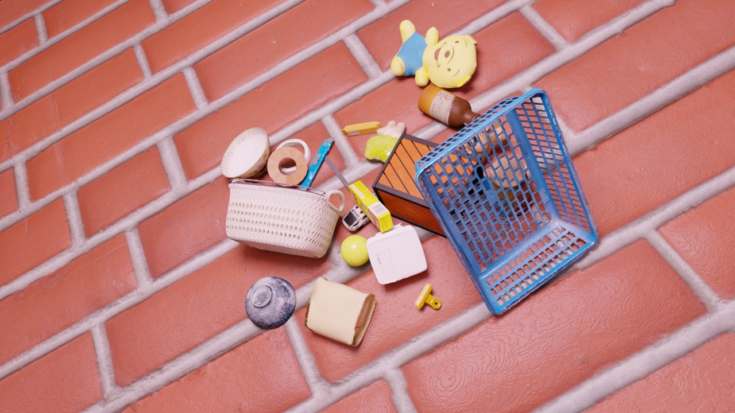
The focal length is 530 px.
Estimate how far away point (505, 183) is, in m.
1.01
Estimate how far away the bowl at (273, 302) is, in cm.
112.2
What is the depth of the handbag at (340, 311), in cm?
106.1
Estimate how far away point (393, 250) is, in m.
1.04
